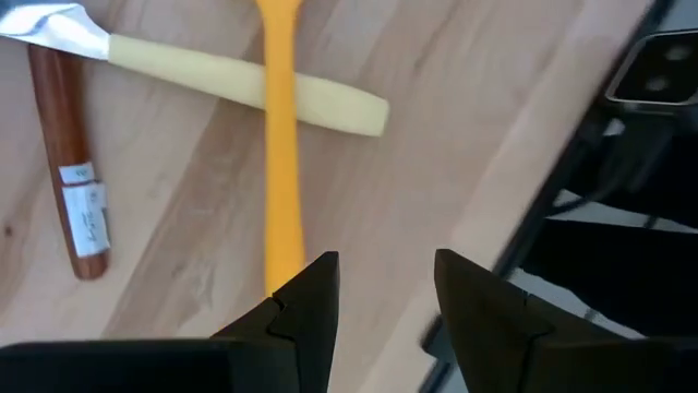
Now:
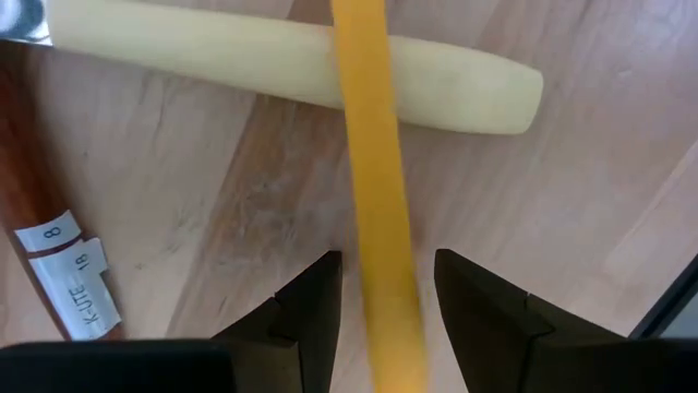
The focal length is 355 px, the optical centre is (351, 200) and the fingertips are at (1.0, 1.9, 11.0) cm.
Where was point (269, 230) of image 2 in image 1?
[220, 191]
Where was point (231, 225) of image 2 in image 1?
[195, 185]
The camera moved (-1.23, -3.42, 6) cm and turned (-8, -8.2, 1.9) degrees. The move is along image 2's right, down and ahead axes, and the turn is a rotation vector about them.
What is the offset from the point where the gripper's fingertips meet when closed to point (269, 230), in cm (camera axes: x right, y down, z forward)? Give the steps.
In image 1: (220, 191)
Lens distortion: small
With the camera's turn undone = (220, 191) rotated by (8, 8.2, -1.9) degrees = (273, 146)
Disparity in y = 146 - 230 = -84 px
Pixels from centre = 146 - 200 = -54 px
Depth = (focal length * move down - pixels from centre * move ahead) / disparity = (355 * (-3.42) - (-54) * 6) / (-84) = (-1214.1 - (-324)) / (-84) = -890.1 / (-84) = 10.6 cm
Right of the camera = (x - centre x) * depth / focal length = (269 - 351) * 10.6 / 355 = -2.4 cm
Down from the camera = (y - centre y) * depth / focal length = (230 - 200) * 10.6 / 355 = 0.9 cm
Offset = (right, down, depth) - fingertips = (-2.4, 0.9, 10.6) - (1.0, 1.9, 11.0) = (-3.4, -1.0, -0.4) cm
Between the fingers? maybe
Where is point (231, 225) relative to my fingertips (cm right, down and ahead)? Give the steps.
In image 1: (195, 185)
Lens distortion: small
With the camera's turn undone = (195, 185) rotated by (8, 8.2, -1.9) degrees = (250, 141)
Disparity in y = 141 - 225 = -84 px
Pixels from centre = 141 - 200 = -59 px
Depth = (focal length * move down - pixels from centre * move ahead) / disparity = (355 * (-3.42) - (-59) * 6) / (-84) = (-1214.1 - (-354)) / (-84) = -860.1 / (-84) = 10.2 cm
Right of the camera = (x - centre x) * depth / focal length = (231 - 351) * 10.2 / 355 = -3.4 cm
Down from the camera = (y - centre y) * depth / focal length = (225 - 200) * 10.2 / 355 = 0.7 cm
Offset = (right, down, depth) - fingertips = (-3.4, 0.7, 10.2) - (1.0, 1.9, 11.0) = (-4.4, -1.2, -0.8) cm
Between the fingers? maybe
